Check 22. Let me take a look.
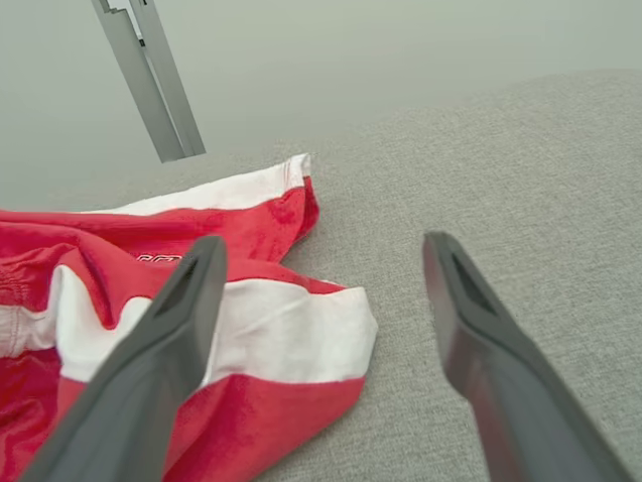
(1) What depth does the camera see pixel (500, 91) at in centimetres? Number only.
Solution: 45.7
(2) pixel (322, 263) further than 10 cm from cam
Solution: Yes.
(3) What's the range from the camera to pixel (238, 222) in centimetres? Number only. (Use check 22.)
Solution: 28.9
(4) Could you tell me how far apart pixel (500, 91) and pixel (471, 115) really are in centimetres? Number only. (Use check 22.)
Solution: 6.7
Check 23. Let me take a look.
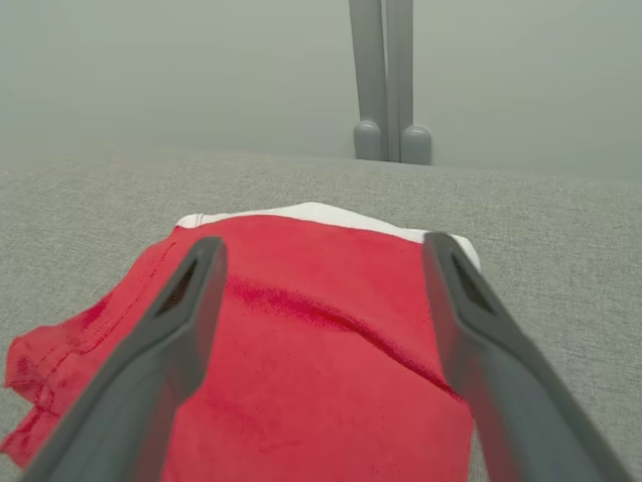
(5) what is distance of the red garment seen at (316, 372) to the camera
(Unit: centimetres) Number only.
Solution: 19.6
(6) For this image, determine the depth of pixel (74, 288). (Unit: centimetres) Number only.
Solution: 30.9
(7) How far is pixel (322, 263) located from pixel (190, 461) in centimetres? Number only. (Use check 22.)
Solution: 12.7
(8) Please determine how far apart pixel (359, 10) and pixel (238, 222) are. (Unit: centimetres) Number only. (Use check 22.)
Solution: 49.4
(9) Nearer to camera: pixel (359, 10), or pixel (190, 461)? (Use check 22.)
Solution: pixel (190, 461)
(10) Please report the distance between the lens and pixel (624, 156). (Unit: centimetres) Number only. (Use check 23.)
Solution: 59.0
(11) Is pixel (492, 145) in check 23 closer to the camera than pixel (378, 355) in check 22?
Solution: No.
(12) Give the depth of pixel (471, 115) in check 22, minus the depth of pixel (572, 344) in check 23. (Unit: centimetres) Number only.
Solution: 17.3
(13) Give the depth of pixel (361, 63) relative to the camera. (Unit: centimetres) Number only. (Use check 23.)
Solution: 62.7
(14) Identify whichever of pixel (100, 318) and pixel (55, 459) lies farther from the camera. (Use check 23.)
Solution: pixel (100, 318)
